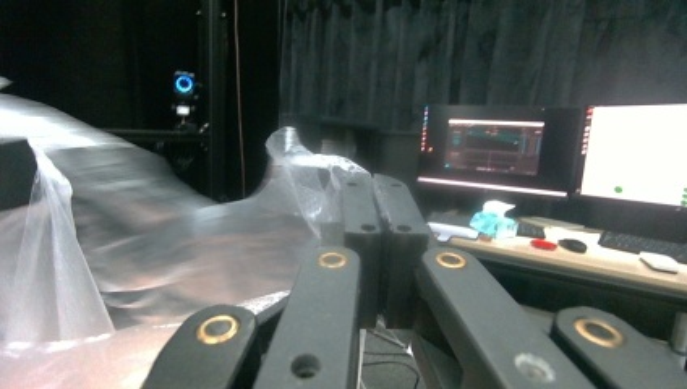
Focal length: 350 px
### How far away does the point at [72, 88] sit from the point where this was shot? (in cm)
113

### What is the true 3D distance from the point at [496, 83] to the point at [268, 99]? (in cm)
114

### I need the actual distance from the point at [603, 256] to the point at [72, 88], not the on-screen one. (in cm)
175

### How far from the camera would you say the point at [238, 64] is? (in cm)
148

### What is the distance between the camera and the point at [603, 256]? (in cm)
106

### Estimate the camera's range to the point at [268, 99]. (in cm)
152

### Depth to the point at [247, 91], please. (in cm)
150

